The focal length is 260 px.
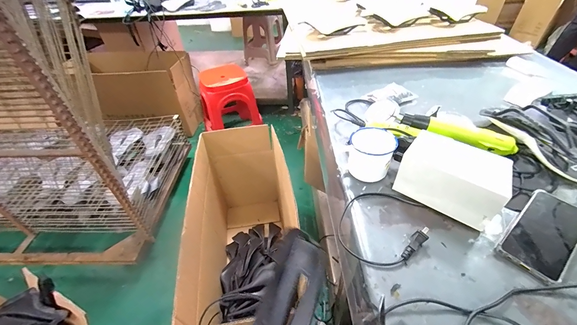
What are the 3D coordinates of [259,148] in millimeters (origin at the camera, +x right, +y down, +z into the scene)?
(-143, -70, 1279)

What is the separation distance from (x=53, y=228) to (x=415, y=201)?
5.580 ft

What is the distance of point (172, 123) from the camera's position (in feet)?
5.244

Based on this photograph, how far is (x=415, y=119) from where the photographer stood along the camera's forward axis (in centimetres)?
59.9

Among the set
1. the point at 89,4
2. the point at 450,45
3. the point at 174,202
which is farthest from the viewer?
the point at 89,4

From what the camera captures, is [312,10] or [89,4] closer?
[312,10]

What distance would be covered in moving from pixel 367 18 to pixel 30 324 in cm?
145.6

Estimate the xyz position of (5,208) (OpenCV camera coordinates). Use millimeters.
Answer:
(-1359, 221, 1262)

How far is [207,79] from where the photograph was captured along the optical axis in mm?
1684

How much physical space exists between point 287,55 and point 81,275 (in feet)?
4.663

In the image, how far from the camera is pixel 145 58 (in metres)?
1.864

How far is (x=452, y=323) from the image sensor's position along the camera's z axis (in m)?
0.346

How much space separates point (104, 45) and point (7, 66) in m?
1.672

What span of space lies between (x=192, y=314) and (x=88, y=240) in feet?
3.301

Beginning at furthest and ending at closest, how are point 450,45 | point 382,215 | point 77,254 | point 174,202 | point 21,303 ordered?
point 174,202
point 77,254
point 450,45
point 21,303
point 382,215

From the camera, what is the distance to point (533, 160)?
1.800ft

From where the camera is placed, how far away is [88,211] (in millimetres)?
1242

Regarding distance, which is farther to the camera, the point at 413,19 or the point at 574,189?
the point at 413,19

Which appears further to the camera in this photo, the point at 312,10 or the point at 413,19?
the point at 312,10

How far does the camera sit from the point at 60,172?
114.6cm

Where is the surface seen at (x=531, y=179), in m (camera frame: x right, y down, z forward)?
(0.475, 0.033, 0.512)

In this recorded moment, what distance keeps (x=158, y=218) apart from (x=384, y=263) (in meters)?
1.320

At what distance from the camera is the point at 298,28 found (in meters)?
1.018
